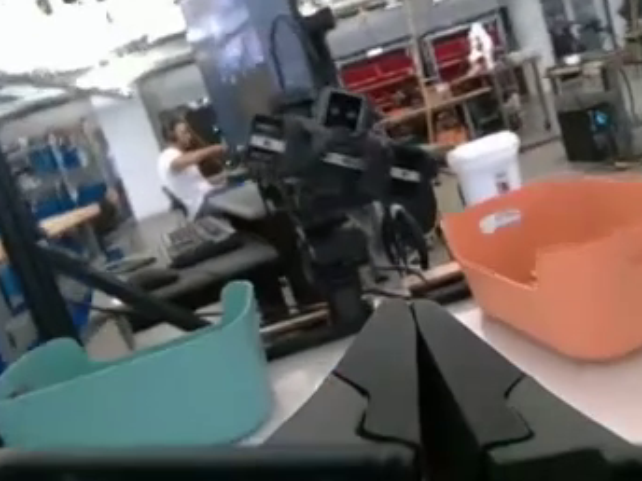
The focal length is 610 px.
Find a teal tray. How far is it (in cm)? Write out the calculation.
Pixel: (178, 396)
Edge pixels: (2, 436), (263, 351)
Size in the image = √((263 − 2)² + (436 − 351)²) = 274 px
Physical size ≈ 25.2 cm
Distance from the camera = focal length × physical size / size in the image = 610 × 25.2 / 274 = 56.1 cm
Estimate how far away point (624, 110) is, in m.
4.30
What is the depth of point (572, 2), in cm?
480.4
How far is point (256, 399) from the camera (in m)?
0.62
